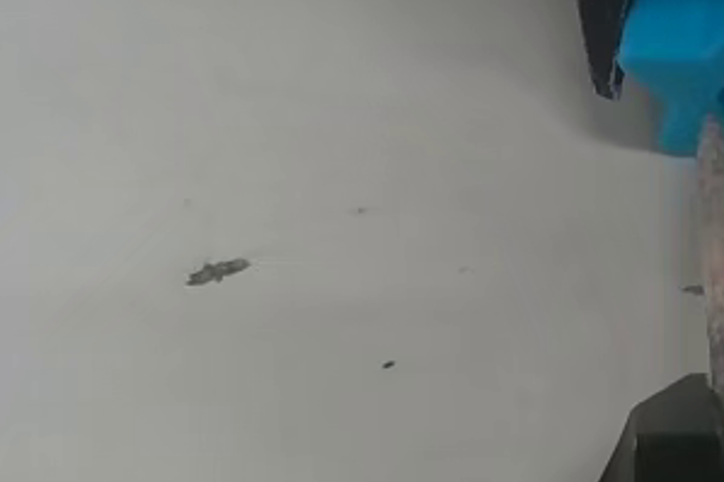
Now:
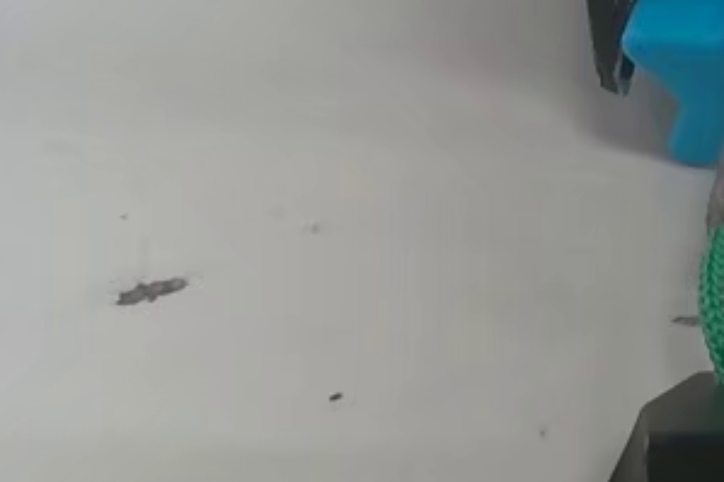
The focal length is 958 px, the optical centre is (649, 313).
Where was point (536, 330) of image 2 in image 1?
[556, 297]
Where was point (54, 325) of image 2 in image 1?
[140, 310]
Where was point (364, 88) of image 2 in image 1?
[389, 75]
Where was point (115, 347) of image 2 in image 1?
[194, 327]
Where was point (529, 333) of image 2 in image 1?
[550, 299]
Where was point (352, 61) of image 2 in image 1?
[376, 49]
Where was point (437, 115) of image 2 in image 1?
[457, 98]
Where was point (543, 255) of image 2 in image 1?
[560, 227]
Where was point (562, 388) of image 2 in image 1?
[582, 348]
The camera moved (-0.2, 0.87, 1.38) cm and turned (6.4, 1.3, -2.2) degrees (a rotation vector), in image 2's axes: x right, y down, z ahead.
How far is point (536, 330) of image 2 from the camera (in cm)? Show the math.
In image 1: (556, 297)
Lens distortion: small
Without the rotation = (556, 297) rotated by (-6.4, -1.3, 2.2) degrees = (532, 400)
Shift in y = 400 - 330 = 70 px
Pixels from centre = 400 - 313 = 87 px
Depth = (focal length * move down - pixels from centre * move ahead) / shift = (958 * 0.87 - 87 * 1.38) / 70 = (833.46 - 120.06) / 70 = 713.4 / 70 = 10.2 cm
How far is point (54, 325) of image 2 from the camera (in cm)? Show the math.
In image 1: (140, 310)
Lens distortion: too large to triangulate
Estimated depth ~ 10.0 cm
